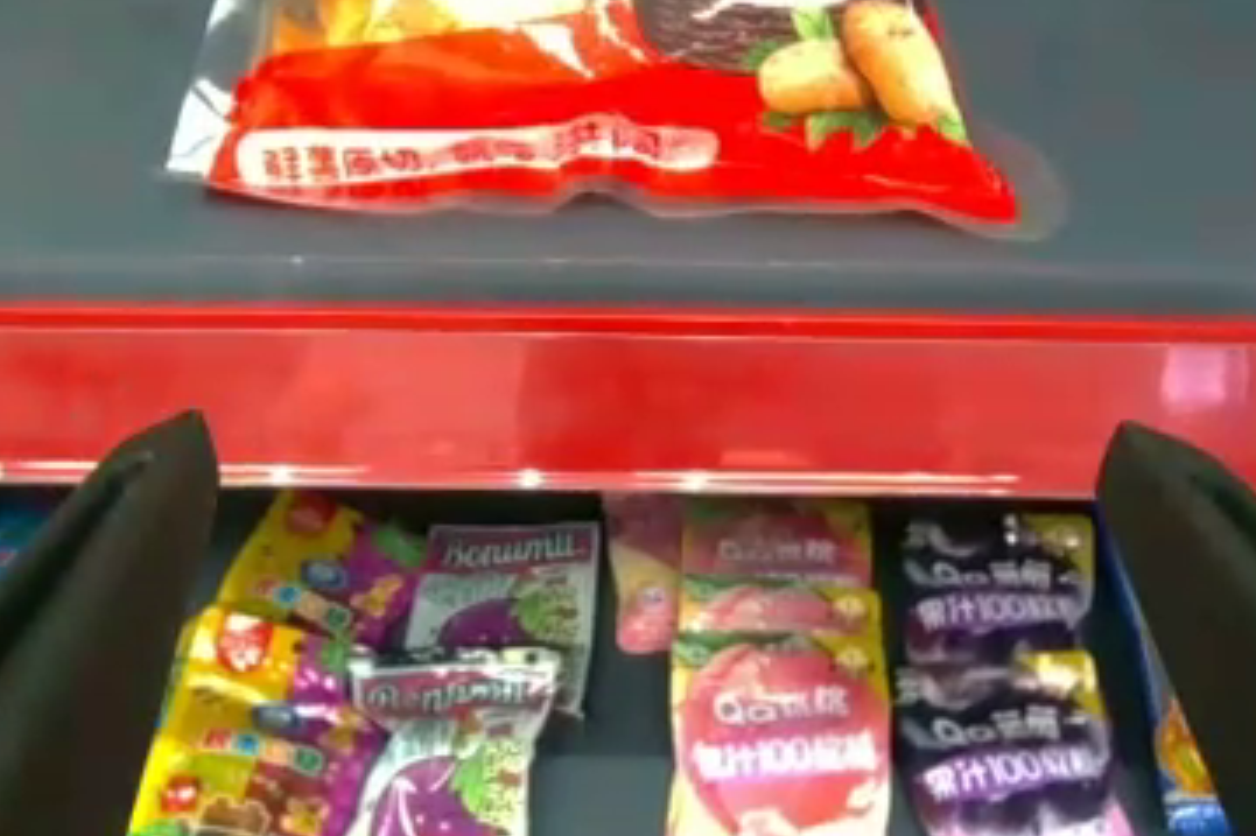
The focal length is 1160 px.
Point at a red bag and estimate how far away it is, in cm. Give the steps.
Pixel: (600, 36)
Edge pixels: (210, 25), (938, 42)
Apparent size = sqrt((938 - 210)**2 + (42 - 25)**2) = 728 px
Real size ~ 15.9 cm
Depth = focal length * real size / apparent size = 1160 * 15.9 / 728 = 25.3 cm
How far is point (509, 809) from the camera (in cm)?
57.4
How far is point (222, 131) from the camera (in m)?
0.26
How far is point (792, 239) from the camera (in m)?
0.24
